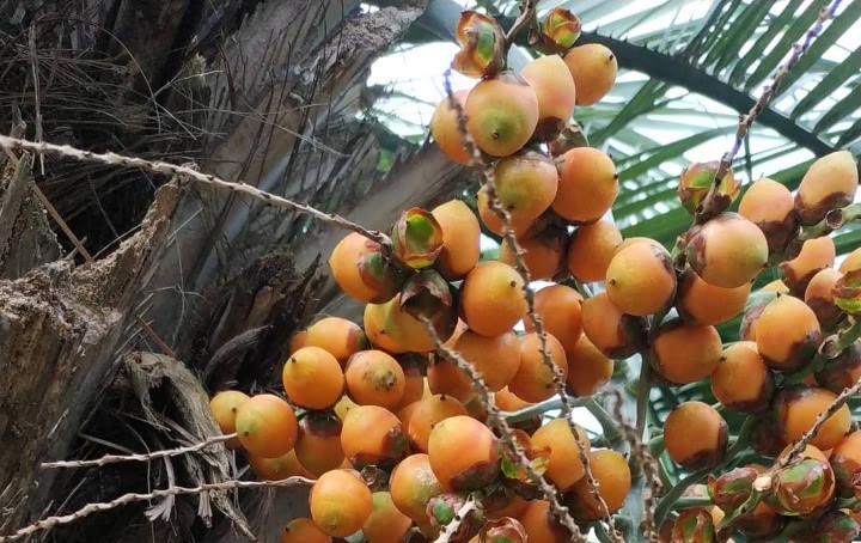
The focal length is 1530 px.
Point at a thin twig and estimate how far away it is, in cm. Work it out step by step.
Position in the image: (530, 294)
Edge pixels: (449, 69), (616, 538)
Size in the image = √((616 − 449)² + (538 − 69)²) = 498 px
Physical size ≈ 20.3 cm
Depth = focal length × physical size / size in the image = 1530 × 20.3 / 498 = 62.4 cm
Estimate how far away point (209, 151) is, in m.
0.980
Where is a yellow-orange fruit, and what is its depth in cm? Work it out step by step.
Position in the image: (520, 190)
Edge pixels: (490, 230), (547, 156)
Size in the image = √((547 − 490)² + (230 − 156)²) = 93 px
Physical size ≈ 4.5 cm
Depth = focal length × physical size / size in the image = 1530 × 4.5 / 93 = 74.0 cm
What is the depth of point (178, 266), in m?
0.959
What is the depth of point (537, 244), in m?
0.782
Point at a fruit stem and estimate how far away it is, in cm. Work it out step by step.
Position in the image: (702, 473)
Edge pixels: (654, 517), (752, 428)
Size in the image = √((752 − 654)² + (517 − 428)²) = 132 px
Physical size ≈ 6.6 cm
Depth = focal length × physical size / size in the image = 1530 × 6.6 / 132 = 76.5 cm
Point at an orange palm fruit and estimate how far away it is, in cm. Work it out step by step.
Position in the image: (585, 185)
Edge pixels: (578, 224), (591, 147)
Size in the image = √((591 − 578)² + (224 − 147)²) = 78 px
Physical size ≈ 3.9 cm
Depth = focal length × physical size / size in the image = 1530 × 3.9 / 78 = 76.5 cm
